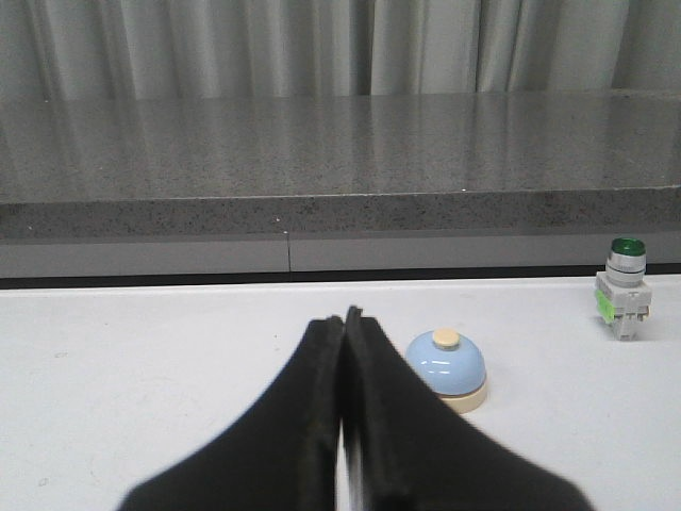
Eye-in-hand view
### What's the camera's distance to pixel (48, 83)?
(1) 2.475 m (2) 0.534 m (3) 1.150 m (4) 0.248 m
3

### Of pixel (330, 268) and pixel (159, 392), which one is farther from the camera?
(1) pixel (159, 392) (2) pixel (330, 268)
2

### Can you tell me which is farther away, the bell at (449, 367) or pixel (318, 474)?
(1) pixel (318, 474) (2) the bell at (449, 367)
2

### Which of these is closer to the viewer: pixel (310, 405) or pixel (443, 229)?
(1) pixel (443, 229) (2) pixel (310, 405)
2

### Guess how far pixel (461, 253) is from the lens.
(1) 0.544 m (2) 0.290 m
1

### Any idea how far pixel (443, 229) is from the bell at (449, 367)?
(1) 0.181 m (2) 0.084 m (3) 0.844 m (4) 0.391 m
1

